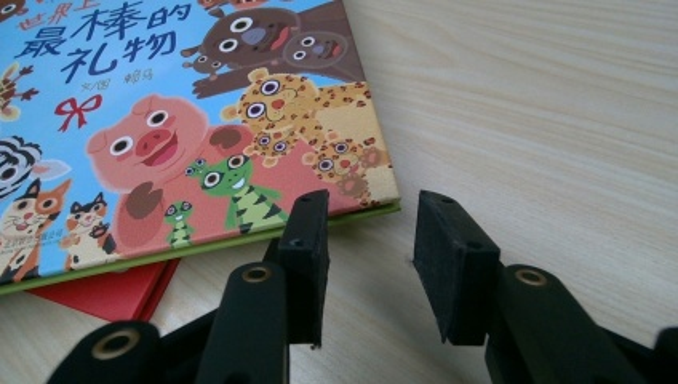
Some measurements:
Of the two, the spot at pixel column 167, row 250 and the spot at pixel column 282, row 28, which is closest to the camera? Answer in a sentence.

Of the spot at pixel column 282, row 28 and the spot at pixel column 167, row 250, the one nearer the lens is the spot at pixel column 167, row 250.

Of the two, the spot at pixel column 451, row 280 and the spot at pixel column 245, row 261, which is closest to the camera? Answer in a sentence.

Of the spot at pixel column 245, row 261 and the spot at pixel column 451, row 280, the one nearer the lens is the spot at pixel column 451, row 280.

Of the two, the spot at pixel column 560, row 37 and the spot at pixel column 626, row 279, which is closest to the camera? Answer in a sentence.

Of the spot at pixel column 626, row 279 and the spot at pixel column 560, row 37, the one nearer the lens is the spot at pixel column 626, row 279.

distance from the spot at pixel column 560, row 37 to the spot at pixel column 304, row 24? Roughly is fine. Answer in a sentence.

The spot at pixel column 304, row 24 lies at a distance from the spot at pixel column 560, row 37 of about 0.13 m.

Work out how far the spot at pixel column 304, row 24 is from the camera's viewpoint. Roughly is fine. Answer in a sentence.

From the lens, the spot at pixel column 304, row 24 is about 0.17 m away.

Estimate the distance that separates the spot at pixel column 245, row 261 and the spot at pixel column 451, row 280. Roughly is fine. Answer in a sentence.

From the spot at pixel column 245, row 261 to the spot at pixel column 451, row 280 it is 0.10 m.

